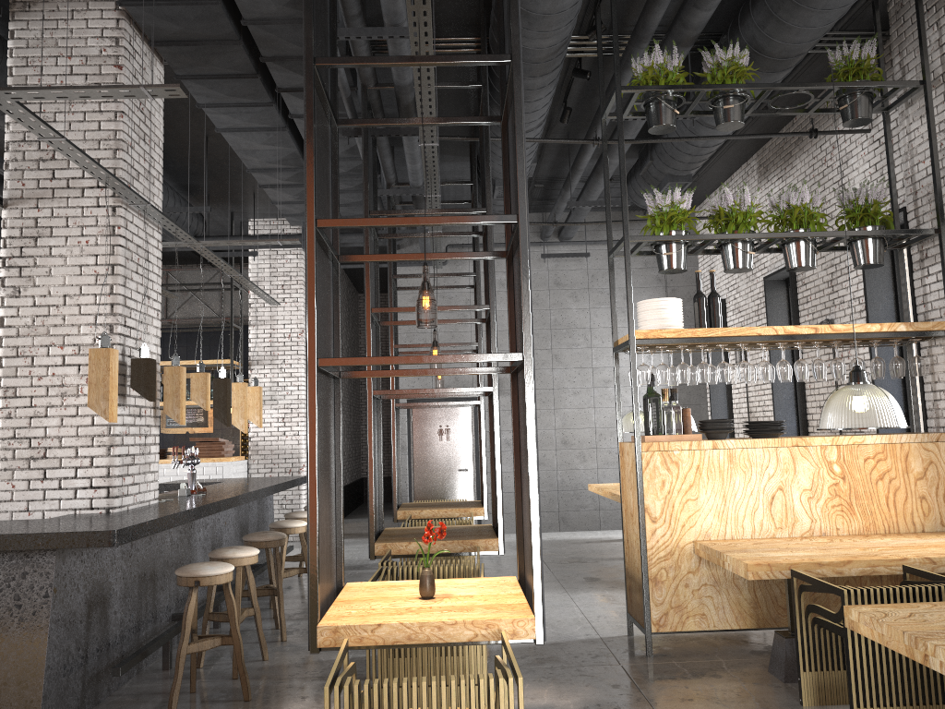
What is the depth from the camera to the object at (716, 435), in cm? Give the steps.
Edges: (702, 435), (734, 435)
True size across the view ≈ 23.4 cm
Apparent size = 734 - 702 = 32 px
Focal length ≈ 820 px
Depth = focal length * true size / apparent size = 820 * 23.4 / 32 = 599.6 cm
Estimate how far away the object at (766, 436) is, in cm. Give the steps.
Edges: (745, 435), (784, 435)
True size across the view ≈ 28.5 cm
Apparent size = 784 - 745 = 39 px
Depth = focal length * true size / apparent size = 820 * 28.5 / 39 = 599.2 cm
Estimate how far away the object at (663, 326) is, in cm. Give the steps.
Edges: (637, 326), (683, 325)
True size across the view ≈ 34.3 cm
Apparent size = sqrt((683 - 637)^2 + (326 - 325)^2) = 46 px
Depth = focal length * true size / apparent size = 820 * 34.3 / 46 = 611.4 cm
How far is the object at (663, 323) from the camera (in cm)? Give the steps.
Edges: (636, 324), (684, 323)
True size across the view ≈ 35.3 cm
Apparent size = sqrt((684 - 636)^2 + (324 - 323)^2) = 48 px
Depth = focal length * true size / apparent size = 820 * 35.3 / 48 = 603.0 cm
